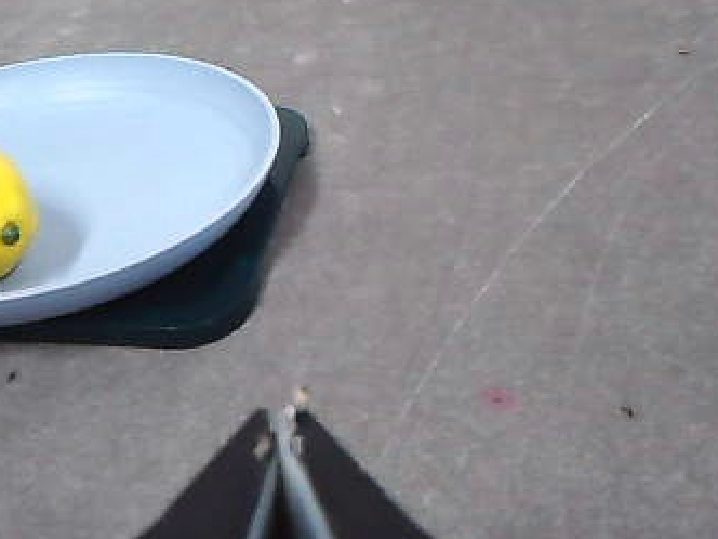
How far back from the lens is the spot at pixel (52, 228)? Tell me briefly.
0.376 metres from the camera.
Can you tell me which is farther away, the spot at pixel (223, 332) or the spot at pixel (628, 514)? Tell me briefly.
The spot at pixel (223, 332), by depth.
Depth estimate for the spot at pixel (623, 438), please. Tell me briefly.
The depth is 0.289 metres.
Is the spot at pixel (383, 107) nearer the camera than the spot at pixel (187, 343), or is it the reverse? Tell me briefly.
The spot at pixel (187, 343), by the look of it.
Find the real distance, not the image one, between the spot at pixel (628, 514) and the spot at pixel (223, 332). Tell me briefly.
Somewhere around 0.142 metres.
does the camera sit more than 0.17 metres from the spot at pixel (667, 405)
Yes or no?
Yes.
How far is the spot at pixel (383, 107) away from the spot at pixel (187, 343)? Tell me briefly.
0.182 metres or so.
